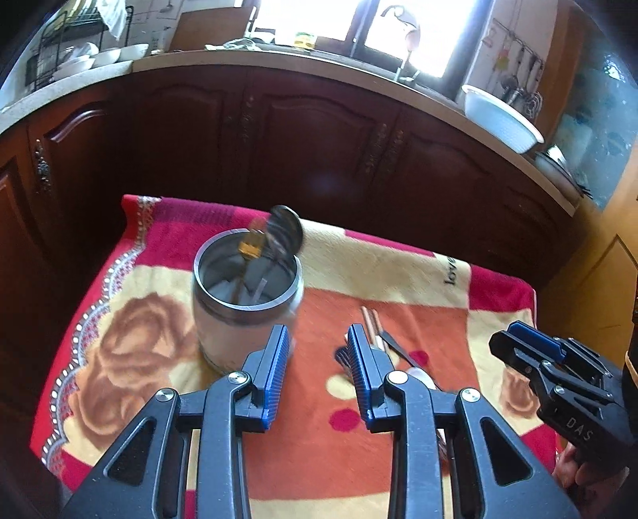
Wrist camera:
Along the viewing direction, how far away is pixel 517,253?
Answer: 0.81 m
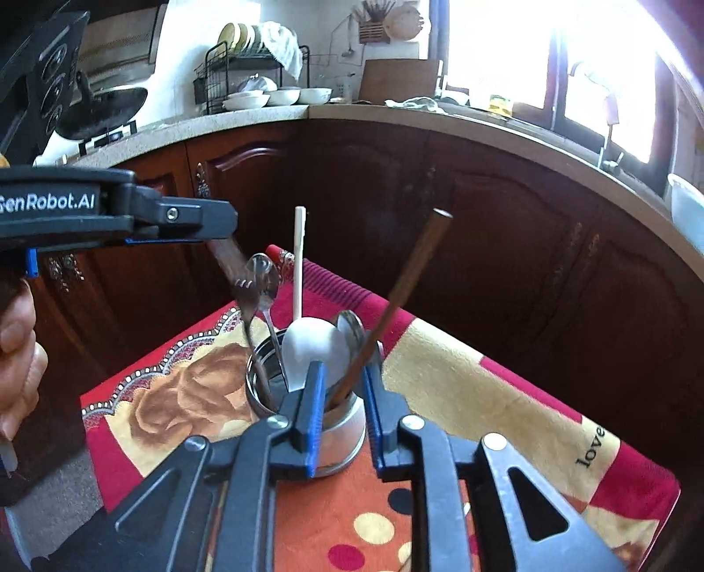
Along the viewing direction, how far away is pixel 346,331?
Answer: 0.18 m
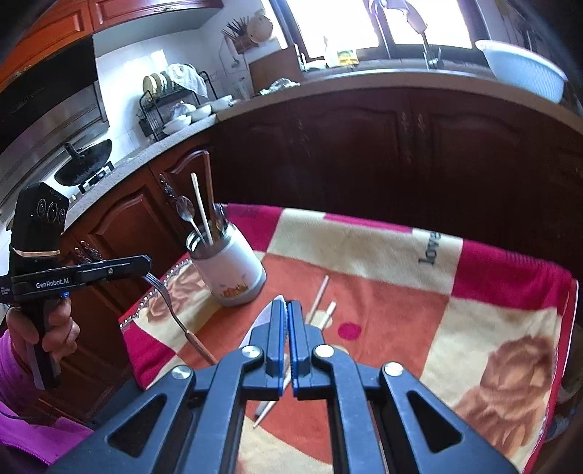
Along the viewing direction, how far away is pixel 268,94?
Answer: 0.65 m
